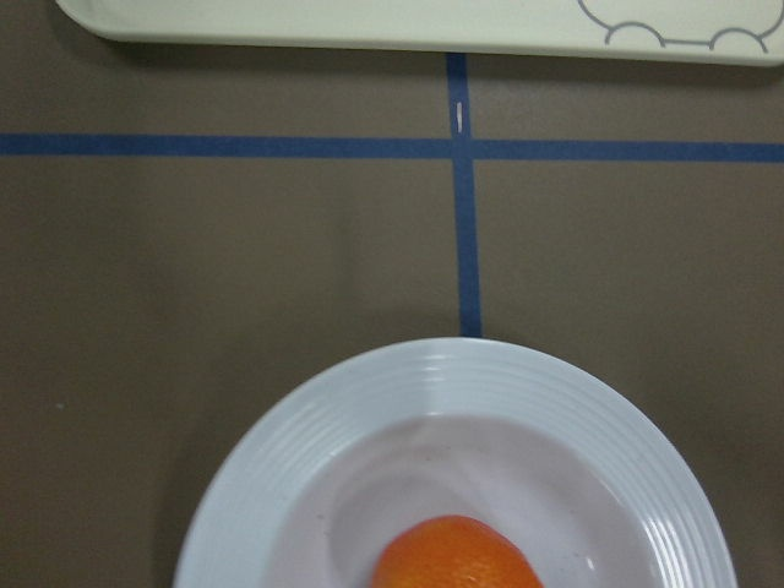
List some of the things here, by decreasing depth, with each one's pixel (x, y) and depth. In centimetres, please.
white tray: [742, 32], 29.3 cm
white bowl: [527, 444], 22.9 cm
orange fruit: [451, 550], 20.1 cm

